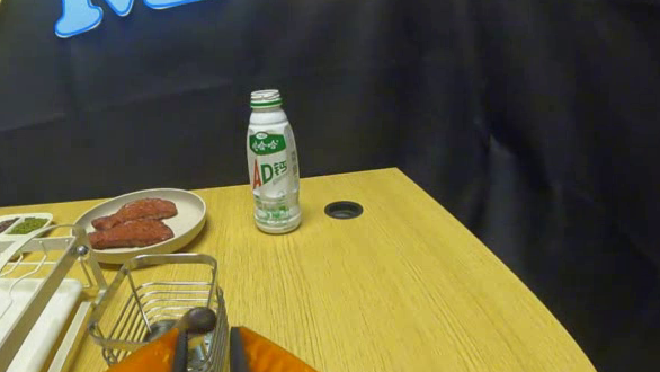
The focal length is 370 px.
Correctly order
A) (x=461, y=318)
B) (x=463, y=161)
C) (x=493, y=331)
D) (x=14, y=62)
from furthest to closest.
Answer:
(x=463, y=161) → (x=14, y=62) → (x=461, y=318) → (x=493, y=331)

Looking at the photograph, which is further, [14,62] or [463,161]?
[463,161]

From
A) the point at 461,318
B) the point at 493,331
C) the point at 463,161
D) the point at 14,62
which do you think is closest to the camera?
the point at 493,331

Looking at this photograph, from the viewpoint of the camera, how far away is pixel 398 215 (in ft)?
1.660

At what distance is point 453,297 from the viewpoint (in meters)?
0.326

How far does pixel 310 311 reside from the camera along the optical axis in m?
0.316

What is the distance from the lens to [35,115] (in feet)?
1.752

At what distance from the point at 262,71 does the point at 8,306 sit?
1.808 feet

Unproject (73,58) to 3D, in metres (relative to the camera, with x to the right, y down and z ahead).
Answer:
(-0.448, -0.282, 0.519)

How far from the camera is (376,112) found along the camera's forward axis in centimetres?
67.7

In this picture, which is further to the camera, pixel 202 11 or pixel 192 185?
pixel 192 185

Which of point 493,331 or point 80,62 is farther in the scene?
point 80,62

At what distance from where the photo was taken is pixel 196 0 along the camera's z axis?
0.526 meters

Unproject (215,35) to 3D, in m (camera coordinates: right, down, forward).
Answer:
(-0.176, -0.295, 0.556)

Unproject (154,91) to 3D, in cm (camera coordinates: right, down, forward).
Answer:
(-29.5, -19.3, 57.1)

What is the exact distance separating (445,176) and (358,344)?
0.569m

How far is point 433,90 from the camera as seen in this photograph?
2.286 ft

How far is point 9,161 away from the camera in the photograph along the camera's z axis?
54.6 centimetres

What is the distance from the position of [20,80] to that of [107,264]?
0.493 metres

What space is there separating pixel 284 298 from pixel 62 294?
0.228m

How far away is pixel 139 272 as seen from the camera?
1.218 ft

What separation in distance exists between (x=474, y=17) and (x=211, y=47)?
54.1cm

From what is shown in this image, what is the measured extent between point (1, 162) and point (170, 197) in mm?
427
